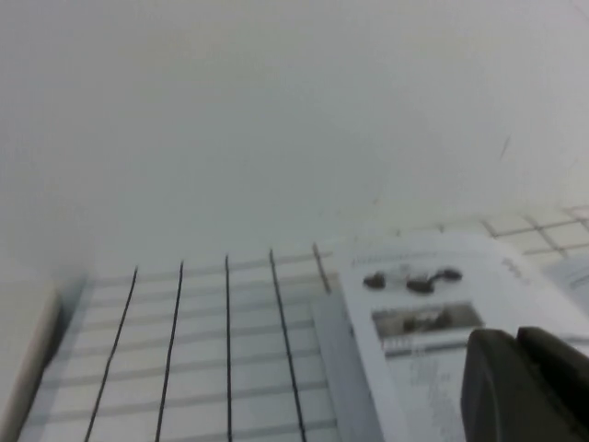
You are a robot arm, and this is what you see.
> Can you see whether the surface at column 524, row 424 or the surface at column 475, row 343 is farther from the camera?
the surface at column 475, row 343
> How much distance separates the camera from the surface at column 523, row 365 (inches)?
3.6 inches
